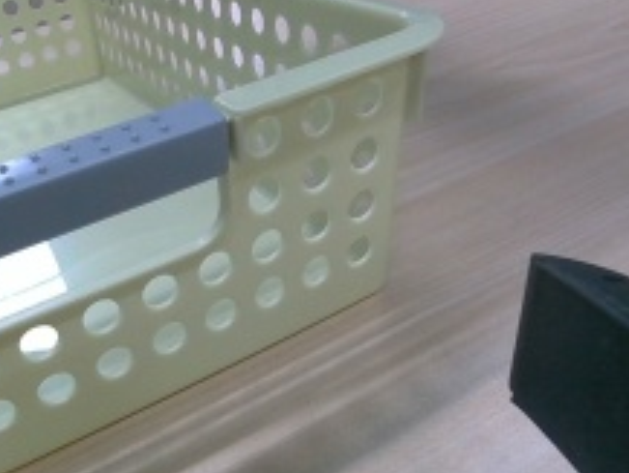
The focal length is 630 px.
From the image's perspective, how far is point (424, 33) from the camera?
0.492ft

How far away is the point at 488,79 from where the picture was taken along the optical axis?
34.0cm

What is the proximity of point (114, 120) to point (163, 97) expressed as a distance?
0.04m

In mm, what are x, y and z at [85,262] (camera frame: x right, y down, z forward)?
(-83, 10, 219)

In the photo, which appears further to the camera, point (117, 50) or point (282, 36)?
point (117, 50)

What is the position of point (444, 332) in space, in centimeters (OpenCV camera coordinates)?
(3.6, 2.7, 18.9)

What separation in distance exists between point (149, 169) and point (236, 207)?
0.115ft

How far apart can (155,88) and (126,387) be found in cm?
19.9

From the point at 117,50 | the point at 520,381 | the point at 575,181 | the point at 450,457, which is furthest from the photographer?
the point at 117,50

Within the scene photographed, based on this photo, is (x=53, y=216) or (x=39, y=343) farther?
(x=39, y=343)

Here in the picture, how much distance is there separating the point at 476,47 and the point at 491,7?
81 mm

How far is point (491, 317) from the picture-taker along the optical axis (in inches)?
7.59

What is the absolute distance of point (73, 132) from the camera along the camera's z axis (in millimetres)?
314

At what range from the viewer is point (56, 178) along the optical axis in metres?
0.10

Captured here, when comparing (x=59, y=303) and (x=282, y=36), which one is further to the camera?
(x=282, y=36)

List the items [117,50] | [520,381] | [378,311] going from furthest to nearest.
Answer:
[117,50] > [378,311] > [520,381]

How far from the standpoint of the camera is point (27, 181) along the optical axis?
0.331 feet

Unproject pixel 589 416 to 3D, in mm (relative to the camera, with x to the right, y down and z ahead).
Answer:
(35, 23, 89)

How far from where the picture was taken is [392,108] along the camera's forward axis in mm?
163

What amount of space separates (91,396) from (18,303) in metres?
0.07

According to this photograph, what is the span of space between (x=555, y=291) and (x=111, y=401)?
109 millimetres

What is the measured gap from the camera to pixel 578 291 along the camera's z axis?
89 mm

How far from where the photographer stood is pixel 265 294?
0.569 ft
